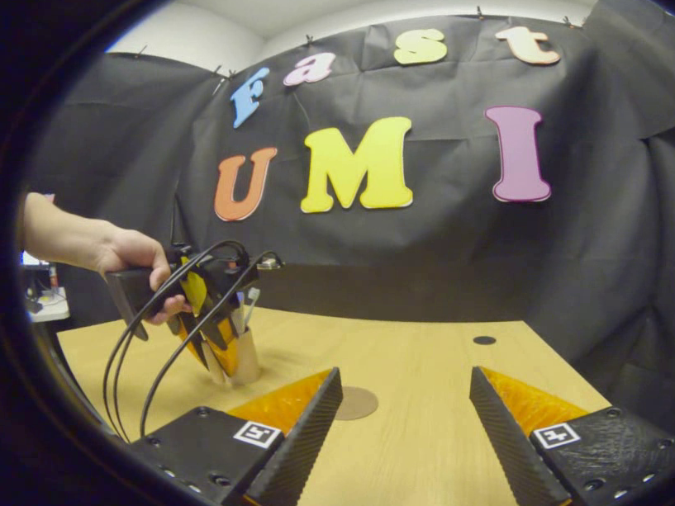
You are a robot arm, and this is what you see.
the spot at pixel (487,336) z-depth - 50.9 cm
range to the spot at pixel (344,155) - 78.2 cm
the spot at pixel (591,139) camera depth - 39.0 cm
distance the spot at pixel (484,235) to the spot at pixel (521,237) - 9.8 cm
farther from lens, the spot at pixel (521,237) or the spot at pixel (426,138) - the spot at pixel (426,138)
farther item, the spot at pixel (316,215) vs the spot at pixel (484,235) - the spot at pixel (316,215)
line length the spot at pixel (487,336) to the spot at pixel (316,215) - 62.0 cm
